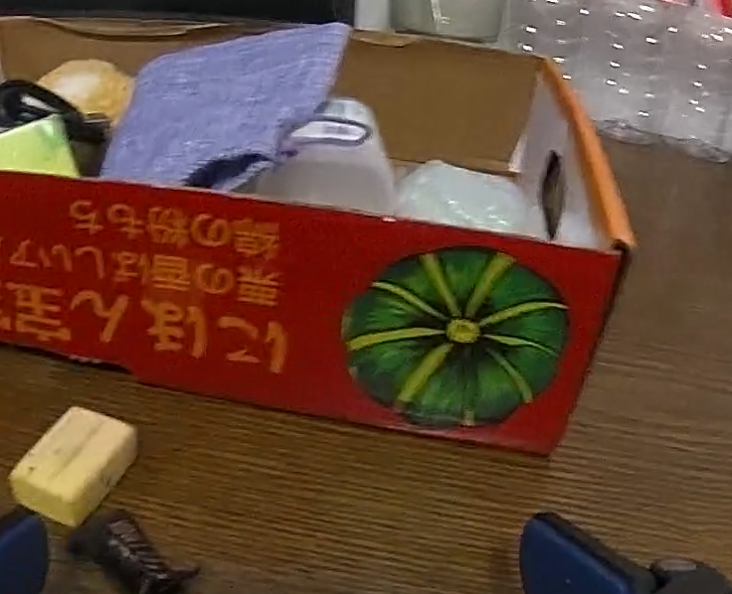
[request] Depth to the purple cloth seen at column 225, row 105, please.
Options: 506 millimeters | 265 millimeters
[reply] 265 millimeters
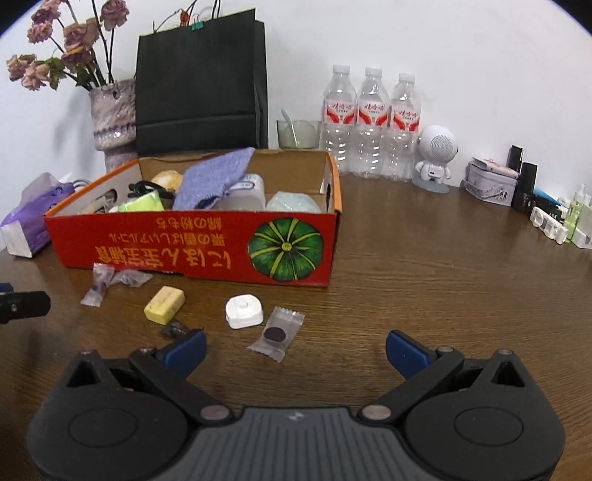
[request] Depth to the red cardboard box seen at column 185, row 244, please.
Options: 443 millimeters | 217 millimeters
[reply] 217 millimeters
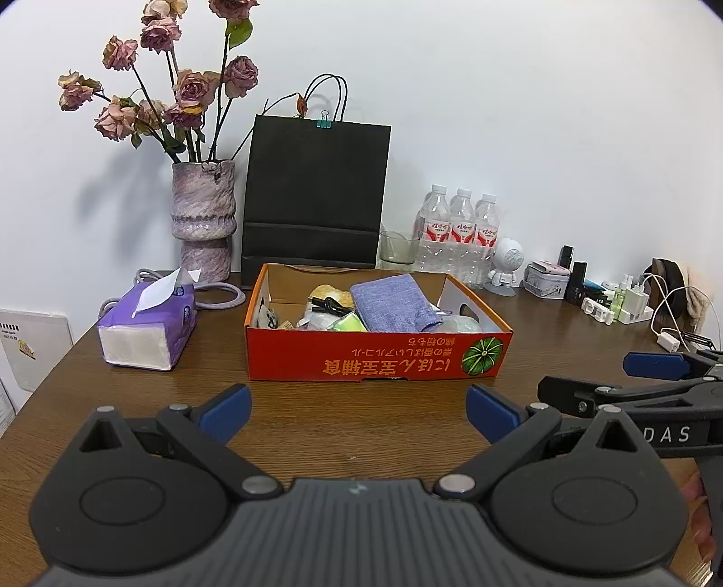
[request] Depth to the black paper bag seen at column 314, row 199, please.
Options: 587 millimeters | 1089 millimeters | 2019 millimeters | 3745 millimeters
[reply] 587 millimeters
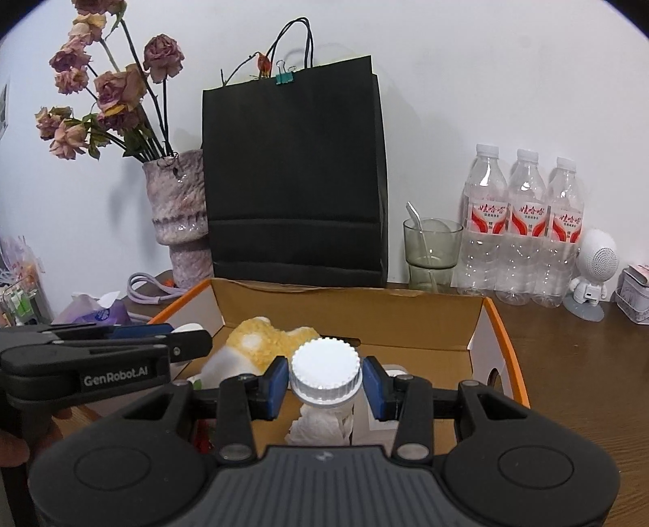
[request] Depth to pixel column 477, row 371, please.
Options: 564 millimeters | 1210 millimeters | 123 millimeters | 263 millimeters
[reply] 263 millimeters
